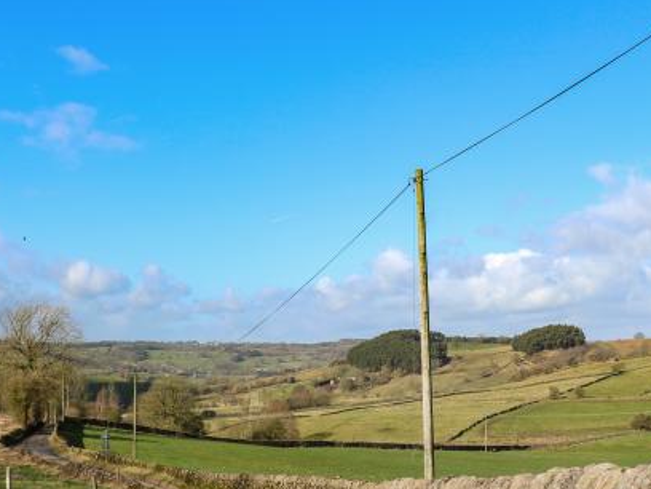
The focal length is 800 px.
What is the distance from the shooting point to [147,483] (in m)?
52.7

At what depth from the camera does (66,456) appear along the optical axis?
63998 millimetres

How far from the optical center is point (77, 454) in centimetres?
6439

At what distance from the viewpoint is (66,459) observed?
61.3m

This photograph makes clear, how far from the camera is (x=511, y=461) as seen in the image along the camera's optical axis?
7311cm

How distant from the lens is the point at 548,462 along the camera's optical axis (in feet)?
229

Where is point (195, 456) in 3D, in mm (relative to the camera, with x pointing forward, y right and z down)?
(71383, -11936, 19445)

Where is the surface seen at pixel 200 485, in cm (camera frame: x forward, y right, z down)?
(5192, -838, 1610)

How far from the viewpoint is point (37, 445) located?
7338cm

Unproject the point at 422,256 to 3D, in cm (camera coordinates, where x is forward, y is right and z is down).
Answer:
(2237, 263, 37)

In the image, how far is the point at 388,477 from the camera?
5958 centimetres

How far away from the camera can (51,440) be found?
7635cm
